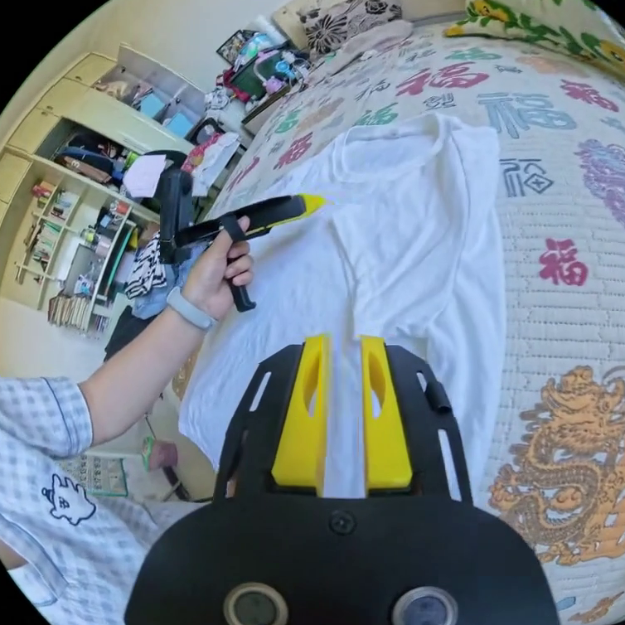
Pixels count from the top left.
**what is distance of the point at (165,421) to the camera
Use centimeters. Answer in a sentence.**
From the lens, the point at (165,421) is about 174.8 cm away.

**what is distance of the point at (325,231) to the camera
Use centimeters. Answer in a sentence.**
From the lens, the point at (325,231) is about 29.8 cm away.

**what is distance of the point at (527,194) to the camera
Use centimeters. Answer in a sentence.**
From the lens, the point at (527,194) is about 14.3 cm away.

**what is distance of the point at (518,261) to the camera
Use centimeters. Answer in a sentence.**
From the lens, the point at (518,261) is about 13.8 cm away.

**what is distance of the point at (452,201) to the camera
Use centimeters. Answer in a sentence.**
From the lens, the point at (452,201) is about 19.3 cm away.

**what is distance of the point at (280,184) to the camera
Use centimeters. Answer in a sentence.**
From the lens, the point at (280,184) is about 45.9 cm away.

